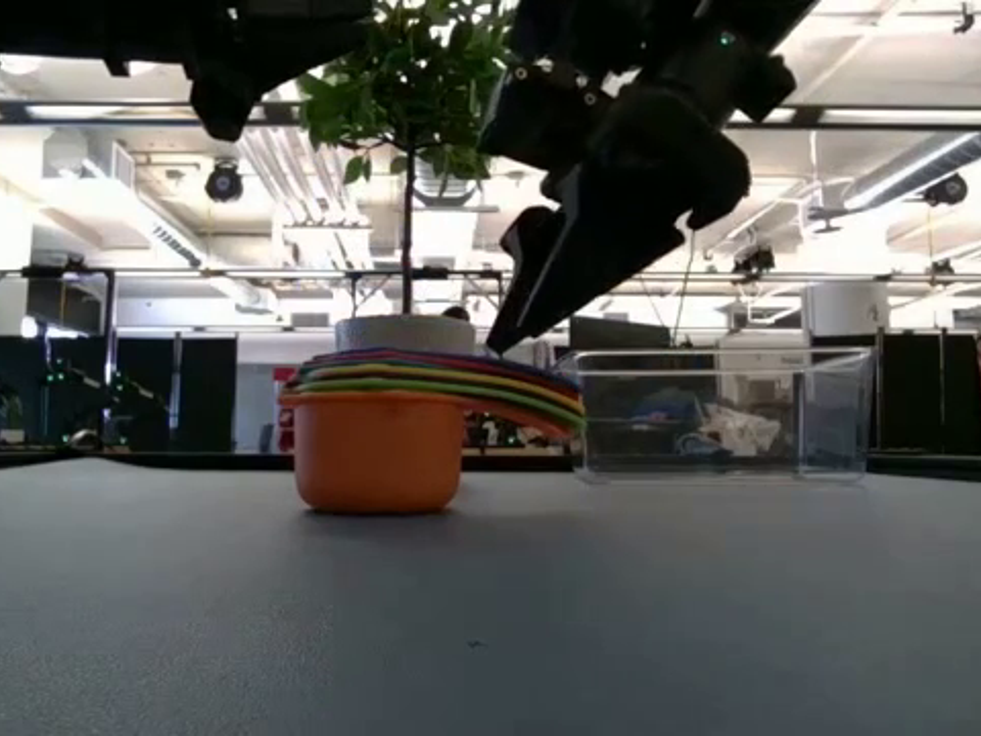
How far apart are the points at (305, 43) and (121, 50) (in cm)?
9.9
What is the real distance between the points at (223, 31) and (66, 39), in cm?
8.2
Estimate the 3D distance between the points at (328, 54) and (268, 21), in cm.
5.2
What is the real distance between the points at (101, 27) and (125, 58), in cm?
2.7
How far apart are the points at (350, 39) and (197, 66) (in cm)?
8.8
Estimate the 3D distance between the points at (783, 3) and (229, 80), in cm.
31.9
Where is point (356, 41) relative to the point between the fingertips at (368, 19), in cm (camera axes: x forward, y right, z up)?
0.8, -0.8, -0.9
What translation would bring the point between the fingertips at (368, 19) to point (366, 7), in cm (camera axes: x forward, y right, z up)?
-1.5, 0.0, -0.1
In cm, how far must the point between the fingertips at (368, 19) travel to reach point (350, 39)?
1.6
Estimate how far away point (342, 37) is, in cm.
38.9
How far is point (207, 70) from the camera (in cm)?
41.9
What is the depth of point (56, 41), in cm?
34.7
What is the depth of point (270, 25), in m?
0.346
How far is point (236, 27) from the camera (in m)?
0.388
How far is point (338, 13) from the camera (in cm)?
35.9
